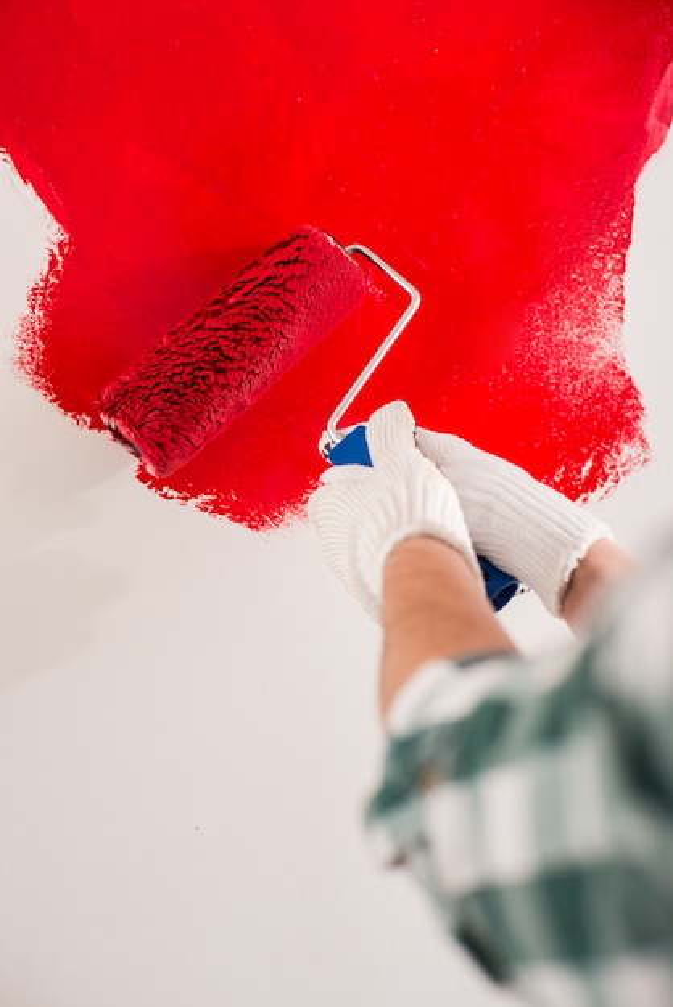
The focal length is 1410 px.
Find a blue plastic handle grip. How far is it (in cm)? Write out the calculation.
Position in the image: (488, 570)
Edge pixels: (342, 439), (512, 597)
Span in the image = sqrt((512 - 342)**2 + (597 - 439)**2) = 232 px
Real span ~ 16.2 cm
Distance from the camera = focal length * real span / span in the image = 1410 * 16.2 / 232 = 98.5 cm
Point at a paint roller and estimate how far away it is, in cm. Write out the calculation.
Position in the image: (253, 361)
Edge pixels: (99, 406), (414, 312)
Span in the image = sqrt((414 - 99)**2 + (406 - 312)**2) = 329 px
Real span ~ 23.5 cm
Distance from the camera = focal length * real span / span in the image = 1410 * 23.5 / 329 = 100.7 cm
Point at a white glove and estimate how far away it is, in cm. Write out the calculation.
Position in the image: (385, 507)
Edge pixels: (353, 594), (412, 417)
Span in the image = sqrt((412 - 353)**2 + (594 - 417)**2) = 187 px
Real span ~ 11.8 cm
Distance from the camera = focal length * real span / span in the image = 1410 * 11.8 / 187 = 89.0 cm
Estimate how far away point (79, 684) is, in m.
1.074
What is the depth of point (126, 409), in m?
0.993
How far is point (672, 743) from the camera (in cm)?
52.7
